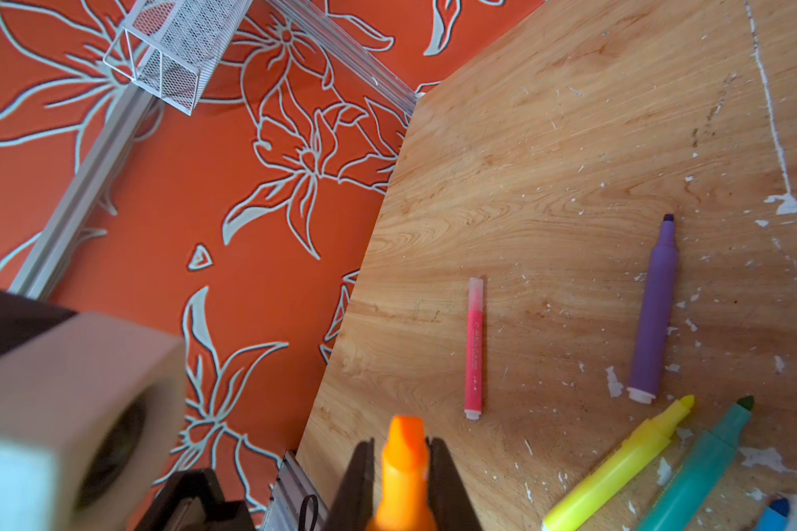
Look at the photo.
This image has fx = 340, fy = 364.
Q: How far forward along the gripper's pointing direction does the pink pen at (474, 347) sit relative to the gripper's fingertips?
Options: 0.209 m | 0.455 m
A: 0.209 m
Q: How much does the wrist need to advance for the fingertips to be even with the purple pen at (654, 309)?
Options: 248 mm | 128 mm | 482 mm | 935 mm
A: 128 mm
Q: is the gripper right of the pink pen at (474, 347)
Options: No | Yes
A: No
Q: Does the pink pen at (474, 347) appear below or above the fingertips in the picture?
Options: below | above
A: above
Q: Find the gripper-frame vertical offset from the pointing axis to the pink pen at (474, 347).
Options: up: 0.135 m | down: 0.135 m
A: down: 0.135 m
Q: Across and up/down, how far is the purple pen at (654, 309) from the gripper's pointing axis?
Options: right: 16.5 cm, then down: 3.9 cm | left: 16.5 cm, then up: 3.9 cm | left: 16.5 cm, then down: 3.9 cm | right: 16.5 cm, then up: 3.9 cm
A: right: 16.5 cm, then down: 3.9 cm
